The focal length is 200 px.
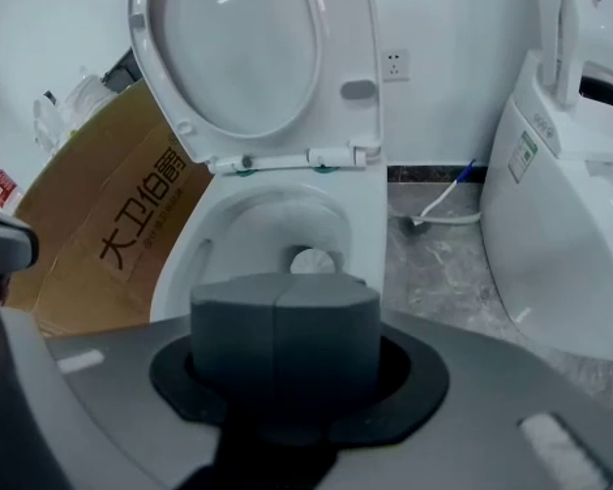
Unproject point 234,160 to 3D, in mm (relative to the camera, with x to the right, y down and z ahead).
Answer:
(-134, -152, 326)

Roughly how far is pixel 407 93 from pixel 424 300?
0.581 m

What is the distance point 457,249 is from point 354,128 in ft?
1.822

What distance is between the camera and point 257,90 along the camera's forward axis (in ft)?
0.699

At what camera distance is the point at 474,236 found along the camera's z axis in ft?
1.776

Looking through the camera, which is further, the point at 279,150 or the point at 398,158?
the point at 398,158

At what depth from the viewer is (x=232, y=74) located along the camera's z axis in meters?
0.197

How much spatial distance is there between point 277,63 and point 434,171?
67.1cm

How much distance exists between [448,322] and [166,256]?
795 millimetres

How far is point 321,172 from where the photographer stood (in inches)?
12.00

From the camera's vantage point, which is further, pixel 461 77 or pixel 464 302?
pixel 464 302

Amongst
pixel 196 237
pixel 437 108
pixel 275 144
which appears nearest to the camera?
pixel 275 144

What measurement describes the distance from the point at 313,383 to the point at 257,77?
0.308 m

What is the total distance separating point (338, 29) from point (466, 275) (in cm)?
67.1

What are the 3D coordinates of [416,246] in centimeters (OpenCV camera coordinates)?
(35.1, 1.5, 58.9)

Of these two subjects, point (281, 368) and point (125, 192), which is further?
point (125, 192)

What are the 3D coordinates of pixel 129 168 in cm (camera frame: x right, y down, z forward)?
(-42.0, -16.2, 34.4)

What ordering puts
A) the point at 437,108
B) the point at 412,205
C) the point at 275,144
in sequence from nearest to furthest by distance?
the point at 275,144, the point at 437,108, the point at 412,205

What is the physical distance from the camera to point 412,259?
0.578 m

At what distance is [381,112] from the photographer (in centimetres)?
18.7

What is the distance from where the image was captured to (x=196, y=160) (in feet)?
1.101

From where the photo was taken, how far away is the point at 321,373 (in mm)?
73

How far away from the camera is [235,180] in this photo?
36.5 centimetres
